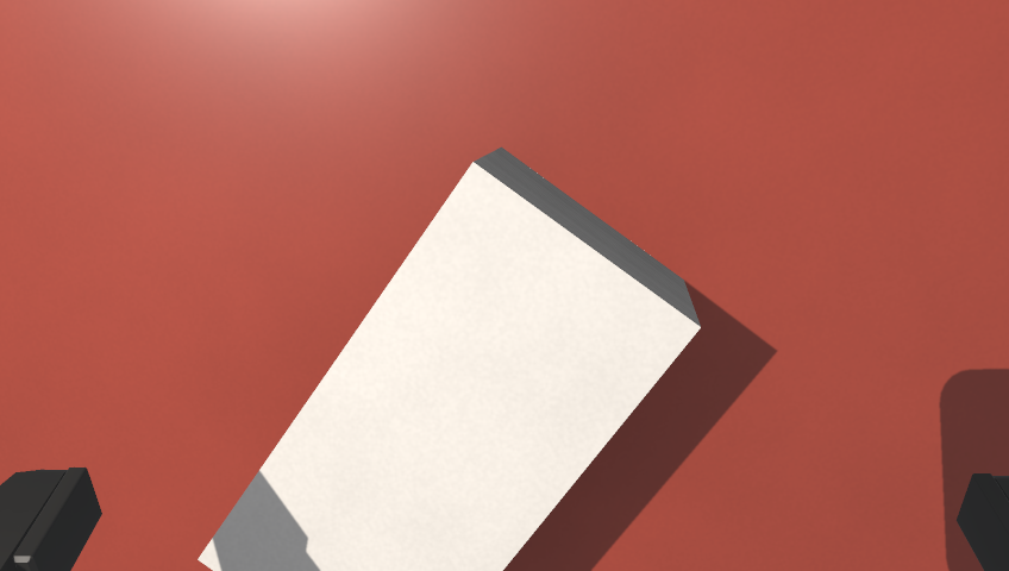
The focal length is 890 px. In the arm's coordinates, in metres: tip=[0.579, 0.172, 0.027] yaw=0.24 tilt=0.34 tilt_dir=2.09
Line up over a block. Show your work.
Block: pixel (467, 390)
Spot straight below the gripper: (537, 433)
Error right in the picture ≈ -0.010 m
Error up in the picture ≈ 0.006 m
Picture right, in the arm's axes = (cos(yaw), sin(yaw)) = (cos(0.24), sin(0.24)) = (0.971, 0.238)
Picture up, in the arm's axes = (-sin(yaw), cos(yaw)) = (-0.238, 0.971)
Move = error right × picture right + error up × picture up = -0.010 × (0.971, 0.238) + 0.006 × (-0.238, 0.971) = (-0.011, 0.003) m
Target = tip + move = (0.579, 0.172) + (-0.011, 0.003) = (0.568, 0.175) m
Distance to move = √((-0.011)² + 0.003²) = 0.011 m
Lined up before moving (within 0.02 m)? 0.011 < 0.02, so yes
